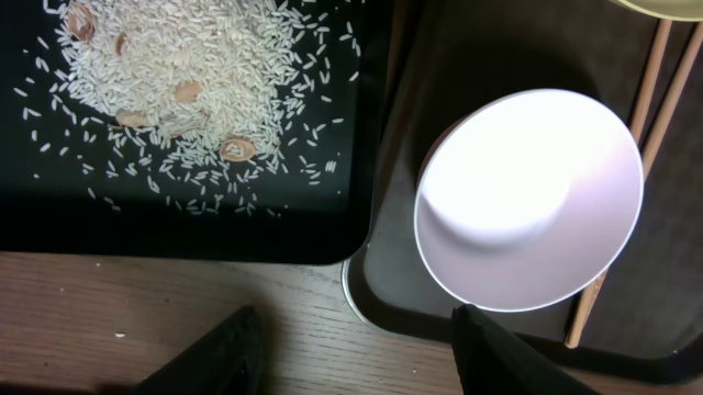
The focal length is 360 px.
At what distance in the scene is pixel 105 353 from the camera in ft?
0.823

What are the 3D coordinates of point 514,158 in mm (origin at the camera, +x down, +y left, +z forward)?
(-25, -100, 221)

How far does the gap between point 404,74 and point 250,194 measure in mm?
116

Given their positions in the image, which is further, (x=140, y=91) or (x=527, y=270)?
(x=527, y=270)

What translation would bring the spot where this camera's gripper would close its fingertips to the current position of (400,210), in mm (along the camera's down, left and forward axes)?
(-26, -30, 133)

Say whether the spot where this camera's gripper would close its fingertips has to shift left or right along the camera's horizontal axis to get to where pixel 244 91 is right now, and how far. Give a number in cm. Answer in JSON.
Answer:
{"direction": "left", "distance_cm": 5.9}

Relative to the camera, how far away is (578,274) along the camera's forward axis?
7.91 inches

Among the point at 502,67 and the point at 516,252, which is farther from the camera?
the point at 516,252

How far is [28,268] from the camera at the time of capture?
228mm

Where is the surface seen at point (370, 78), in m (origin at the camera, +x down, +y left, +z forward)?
(-0.066, -0.009, 0.197)

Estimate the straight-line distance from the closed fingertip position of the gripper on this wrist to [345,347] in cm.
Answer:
18.3

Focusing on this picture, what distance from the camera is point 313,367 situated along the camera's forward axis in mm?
266

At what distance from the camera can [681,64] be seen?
0.208 m

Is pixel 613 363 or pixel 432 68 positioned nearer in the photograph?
pixel 432 68

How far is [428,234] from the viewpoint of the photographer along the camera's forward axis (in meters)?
0.207

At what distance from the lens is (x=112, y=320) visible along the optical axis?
243 millimetres

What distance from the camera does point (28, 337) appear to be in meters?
0.243

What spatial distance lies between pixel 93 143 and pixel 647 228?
1.173 ft

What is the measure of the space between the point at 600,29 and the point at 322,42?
0.518ft

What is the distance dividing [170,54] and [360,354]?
231 mm

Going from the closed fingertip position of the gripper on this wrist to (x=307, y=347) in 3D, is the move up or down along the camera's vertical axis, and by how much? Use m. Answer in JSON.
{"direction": "down", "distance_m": 0.075}

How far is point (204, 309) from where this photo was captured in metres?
0.246

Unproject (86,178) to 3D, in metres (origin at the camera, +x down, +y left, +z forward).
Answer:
(-0.012, 0.159, 0.209)

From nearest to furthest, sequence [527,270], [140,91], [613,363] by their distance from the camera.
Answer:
[140,91]
[527,270]
[613,363]

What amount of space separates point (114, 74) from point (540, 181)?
257 mm

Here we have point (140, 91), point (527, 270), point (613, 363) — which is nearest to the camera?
point (140, 91)

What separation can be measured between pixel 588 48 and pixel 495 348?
207 mm
